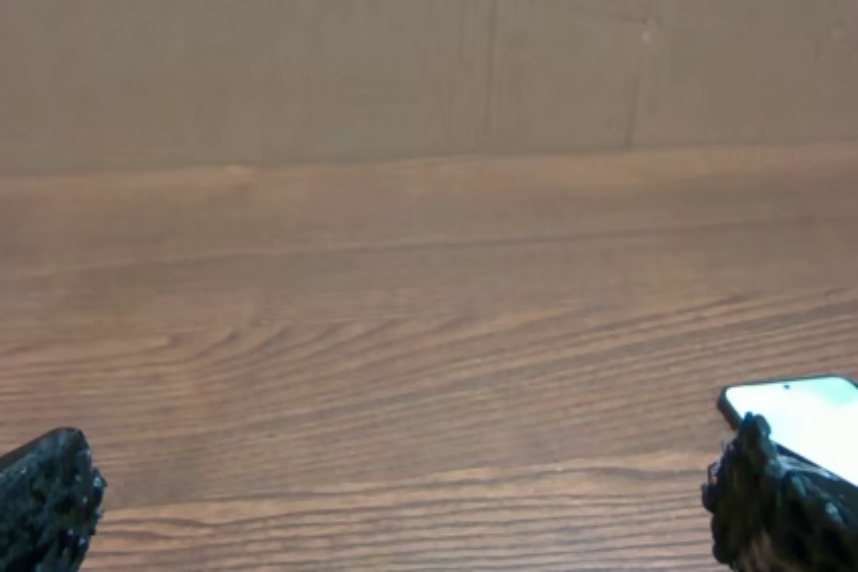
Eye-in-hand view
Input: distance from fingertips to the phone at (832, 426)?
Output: From the fingertips, the distance to the phone at (832, 426) comes to 31.3 cm.
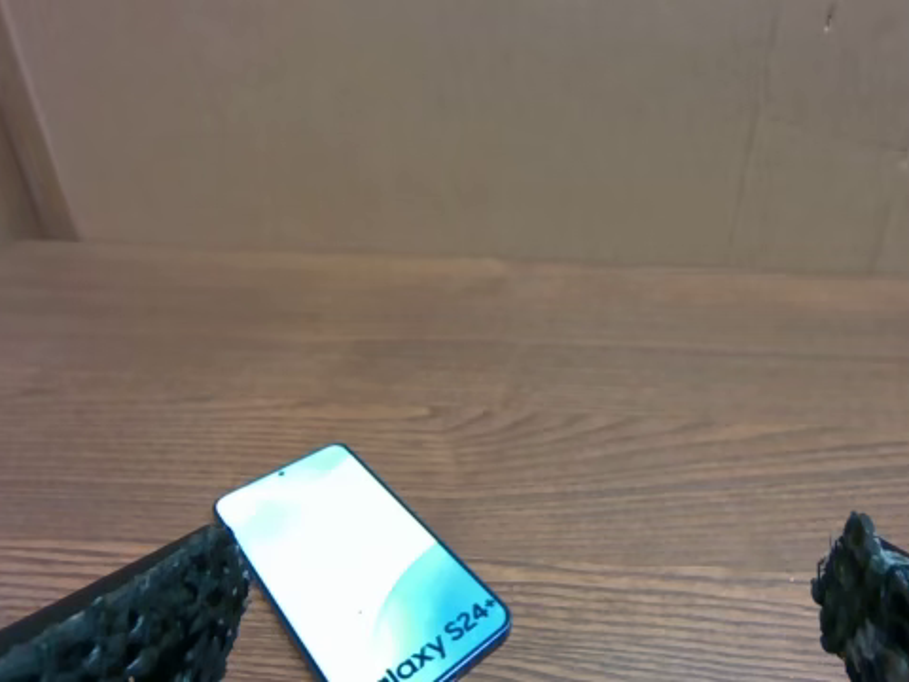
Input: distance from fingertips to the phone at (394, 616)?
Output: From the fingertips, the distance to the phone at (394, 616) comes to 19.5 cm.
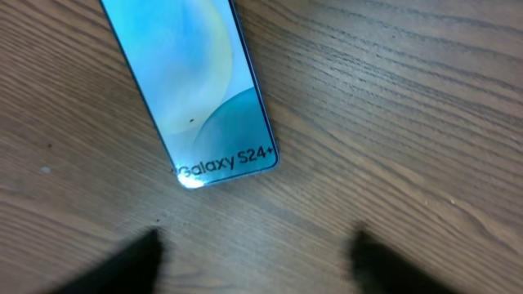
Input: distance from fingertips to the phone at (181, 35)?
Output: From the fingertips, the distance to the phone at (181, 35) comes to 12.6 cm.
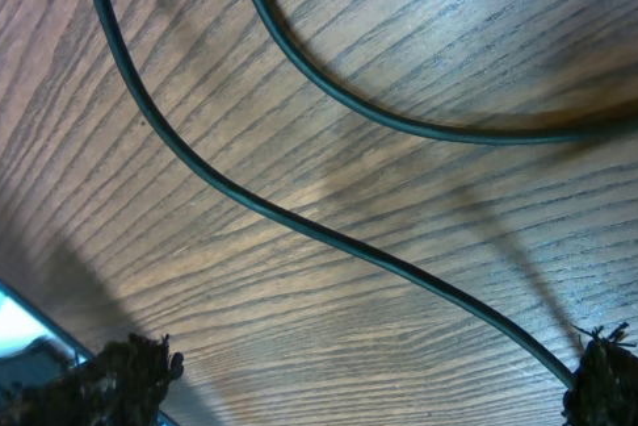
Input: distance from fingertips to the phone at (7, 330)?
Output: From the fingertips, the distance to the phone at (7, 330) comes to 21.8 cm.
